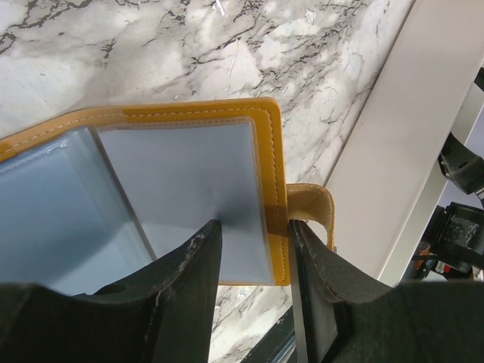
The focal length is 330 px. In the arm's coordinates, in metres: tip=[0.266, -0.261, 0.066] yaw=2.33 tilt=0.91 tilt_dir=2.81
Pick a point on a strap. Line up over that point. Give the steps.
Strap: at (310, 202)
Going straight down, the gripper lands at: (256, 226)
Error right in the picture ≈ 0.018 m
Error up in the picture ≈ 0.012 m
Picture right, in the arm's axes = (cos(yaw), sin(yaw)) = (cos(2.33), sin(2.33)) = (-0.688, 0.725)
Picture up, in the arm's axes = (-sin(yaw), cos(yaw)) = (-0.725, -0.688)
Move = error right × picture right + error up × picture up = 0.018 × (-0.688, 0.725) + 0.012 × (-0.725, -0.688) = (-0.021, 0.005) m
Target = tip + move = (0.266, -0.261) + (-0.021, 0.005) = (0.245, -0.256) m
Distance to move = √((-0.021)² + 0.005²) = 0.022 m
Lined up before the move (within 0.02 m)? 0.022 ≥ 0.02, so no
